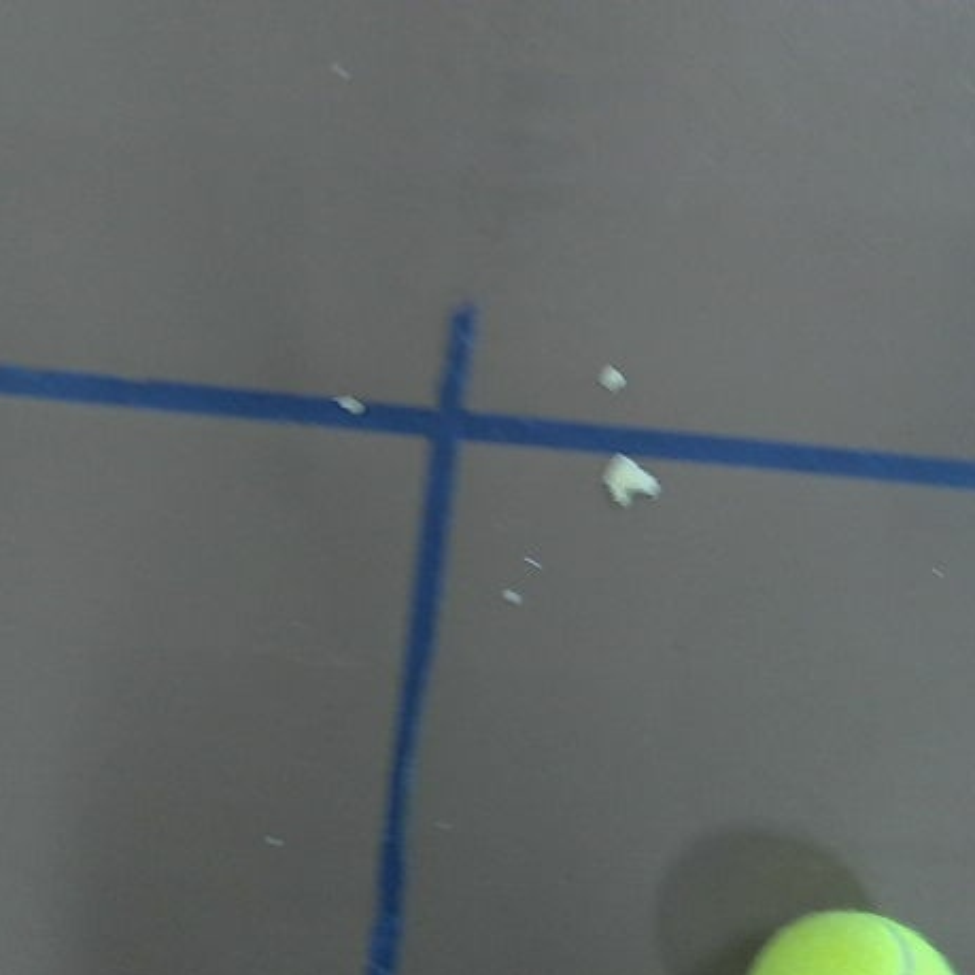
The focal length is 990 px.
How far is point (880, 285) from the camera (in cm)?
32.8
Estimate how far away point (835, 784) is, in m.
0.33
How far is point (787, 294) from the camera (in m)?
0.33
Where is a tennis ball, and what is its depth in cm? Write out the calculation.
Pixel: (859, 971)
Edges: (750, 964), (950, 964)
Apparent size = 950 - 750 = 200 px
Actual size ≈ 6.0 cm
Distance from the camera = focal length · actual size / apparent size = 990 · 6.0 / 200 = 29.7 cm
